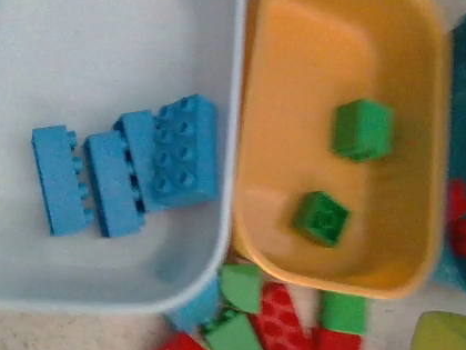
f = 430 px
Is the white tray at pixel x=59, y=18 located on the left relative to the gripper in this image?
yep

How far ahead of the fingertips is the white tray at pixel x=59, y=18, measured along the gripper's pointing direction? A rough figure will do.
24 cm

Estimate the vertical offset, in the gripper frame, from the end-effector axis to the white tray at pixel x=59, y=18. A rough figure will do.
up: 3 cm

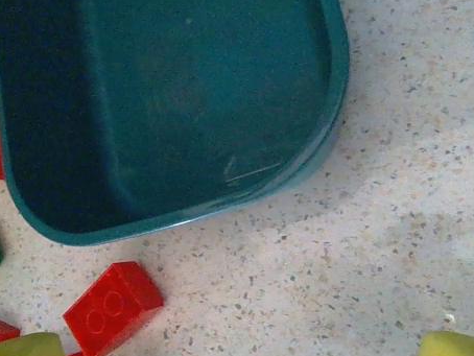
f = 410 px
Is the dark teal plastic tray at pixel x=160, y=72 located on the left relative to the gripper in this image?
yep

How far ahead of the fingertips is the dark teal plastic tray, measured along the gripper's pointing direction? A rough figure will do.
18 cm

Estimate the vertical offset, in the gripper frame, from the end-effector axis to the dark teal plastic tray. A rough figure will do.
up: 3 cm

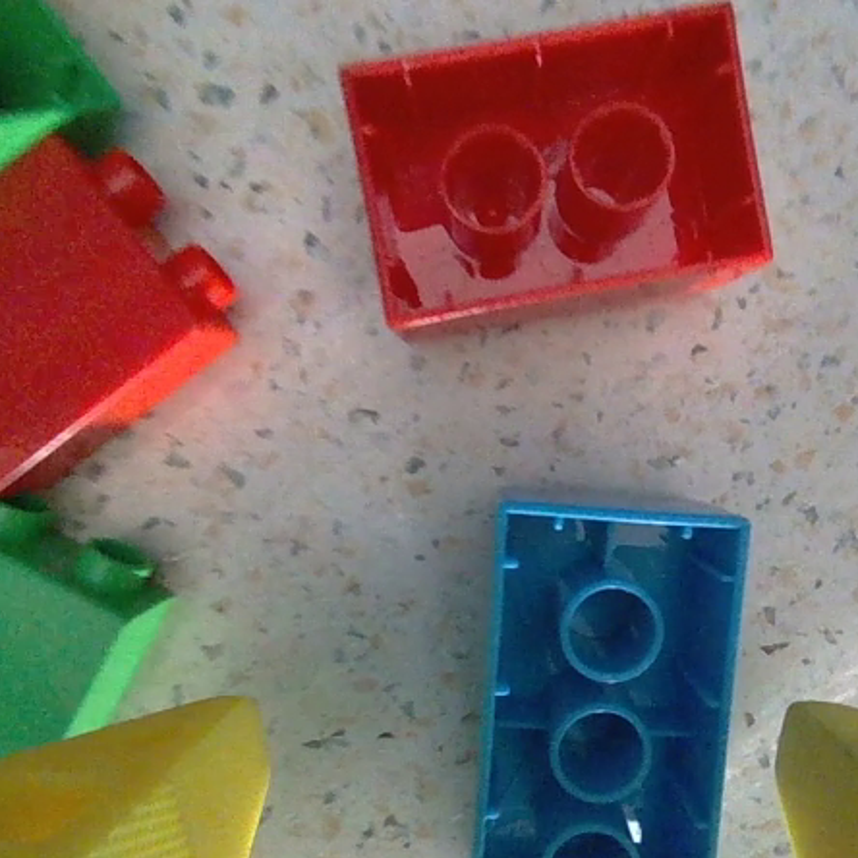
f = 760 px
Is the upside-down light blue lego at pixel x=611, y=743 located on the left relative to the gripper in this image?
nope

